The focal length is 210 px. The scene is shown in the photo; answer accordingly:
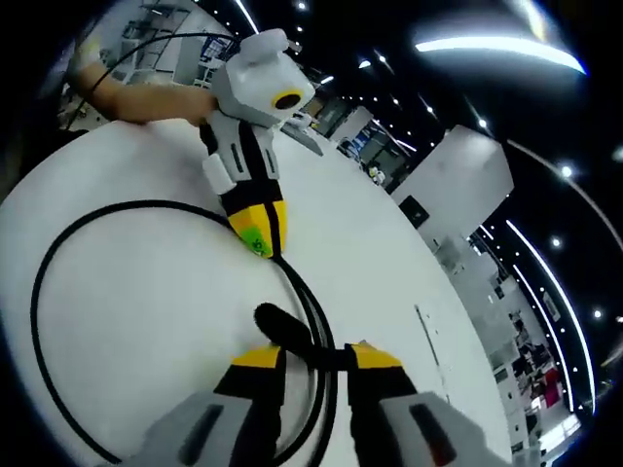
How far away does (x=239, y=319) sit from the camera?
126mm

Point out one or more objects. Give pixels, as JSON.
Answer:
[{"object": "strap", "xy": [282, 326]}]

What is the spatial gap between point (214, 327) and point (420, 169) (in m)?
3.578

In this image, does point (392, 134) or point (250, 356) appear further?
point (392, 134)

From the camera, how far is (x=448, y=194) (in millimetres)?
2458

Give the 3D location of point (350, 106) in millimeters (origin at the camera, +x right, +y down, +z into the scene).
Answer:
(1127, -4331, 5123)

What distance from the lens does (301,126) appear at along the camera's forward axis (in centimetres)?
89.5

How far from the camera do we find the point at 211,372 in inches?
3.51

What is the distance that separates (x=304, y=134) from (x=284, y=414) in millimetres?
1012

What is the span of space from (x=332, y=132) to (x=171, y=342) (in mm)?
6731

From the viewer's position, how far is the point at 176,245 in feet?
0.418

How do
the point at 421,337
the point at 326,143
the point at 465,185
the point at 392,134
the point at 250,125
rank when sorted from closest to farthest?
the point at 250,125
the point at 421,337
the point at 326,143
the point at 465,185
the point at 392,134

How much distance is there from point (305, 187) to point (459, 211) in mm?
3013

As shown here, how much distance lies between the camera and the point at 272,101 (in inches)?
5.08

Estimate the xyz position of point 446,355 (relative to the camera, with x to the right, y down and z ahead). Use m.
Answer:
(0.245, 0.200, 0.283)

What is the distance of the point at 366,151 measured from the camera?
553.5 cm

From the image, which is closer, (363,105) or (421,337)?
(421,337)

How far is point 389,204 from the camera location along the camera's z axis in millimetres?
1052
